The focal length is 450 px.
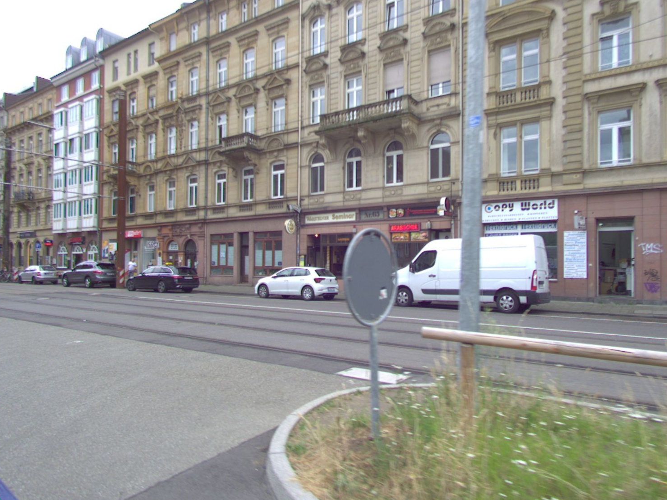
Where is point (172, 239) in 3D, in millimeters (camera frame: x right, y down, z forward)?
(-11547, -708, 32322)

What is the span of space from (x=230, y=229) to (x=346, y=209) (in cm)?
905

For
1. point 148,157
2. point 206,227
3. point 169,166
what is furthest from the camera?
point 148,157

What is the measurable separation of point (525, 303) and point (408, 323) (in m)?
5.33

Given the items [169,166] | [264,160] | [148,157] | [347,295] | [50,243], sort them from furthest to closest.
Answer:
[50,243] → [148,157] → [169,166] → [264,160] → [347,295]

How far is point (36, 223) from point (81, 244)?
10061 millimetres

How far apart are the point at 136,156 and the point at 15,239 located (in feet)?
78.2

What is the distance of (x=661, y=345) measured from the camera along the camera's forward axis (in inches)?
303

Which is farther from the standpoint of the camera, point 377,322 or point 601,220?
point 601,220

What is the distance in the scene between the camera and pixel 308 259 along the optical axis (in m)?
25.0

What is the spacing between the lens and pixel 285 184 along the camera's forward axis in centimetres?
2907

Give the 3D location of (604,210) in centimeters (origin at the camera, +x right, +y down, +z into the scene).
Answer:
(1017, -145, 1672)

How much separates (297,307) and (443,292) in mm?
4970

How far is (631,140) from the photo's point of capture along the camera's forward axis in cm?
1643

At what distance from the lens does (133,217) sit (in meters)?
35.3

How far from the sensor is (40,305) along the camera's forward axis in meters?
15.2

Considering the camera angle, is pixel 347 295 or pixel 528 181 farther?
pixel 347 295

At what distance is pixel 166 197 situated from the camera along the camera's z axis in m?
33.0

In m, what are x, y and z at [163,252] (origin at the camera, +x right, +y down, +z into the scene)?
(-12.36, 0.20, 32.86)

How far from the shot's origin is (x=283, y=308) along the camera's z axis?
14.4m

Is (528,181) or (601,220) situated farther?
(528,181)

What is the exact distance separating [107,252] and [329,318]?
104ft

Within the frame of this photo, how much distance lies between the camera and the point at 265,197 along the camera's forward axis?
89.2 feet
